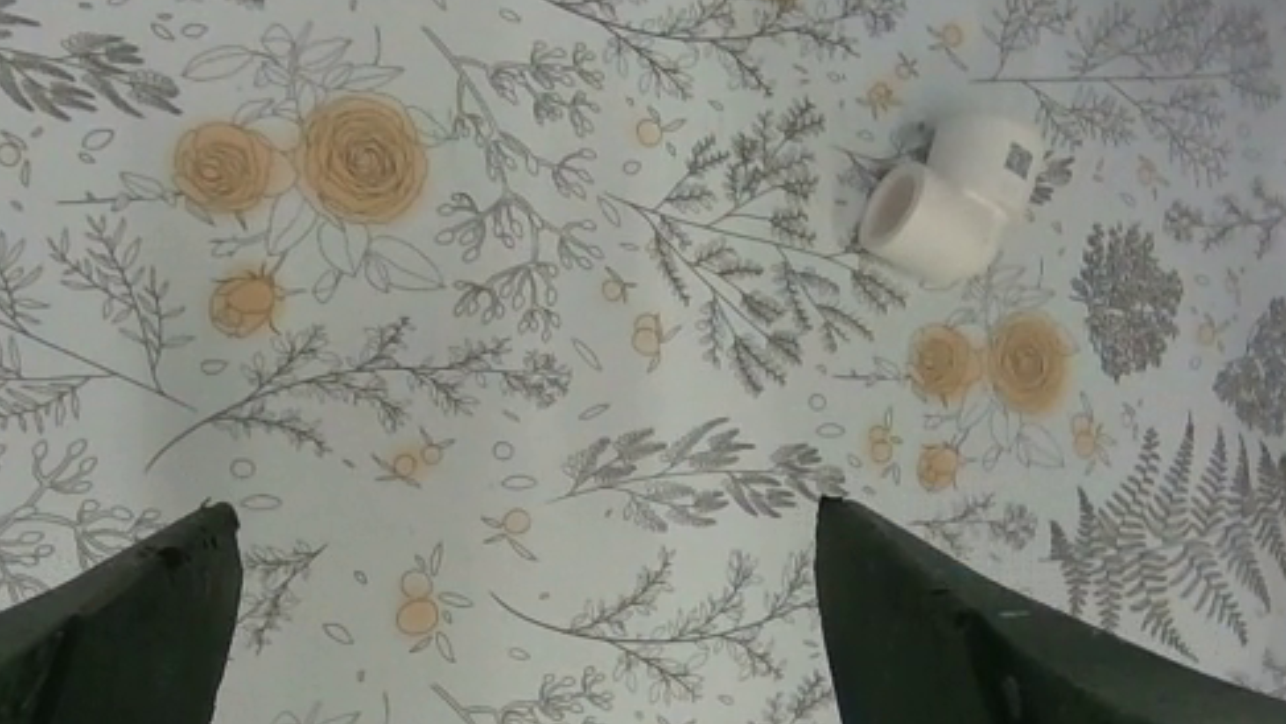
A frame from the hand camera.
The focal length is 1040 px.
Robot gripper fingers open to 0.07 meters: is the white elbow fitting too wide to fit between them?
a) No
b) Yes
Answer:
a
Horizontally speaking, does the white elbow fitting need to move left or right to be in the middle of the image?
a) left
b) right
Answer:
a
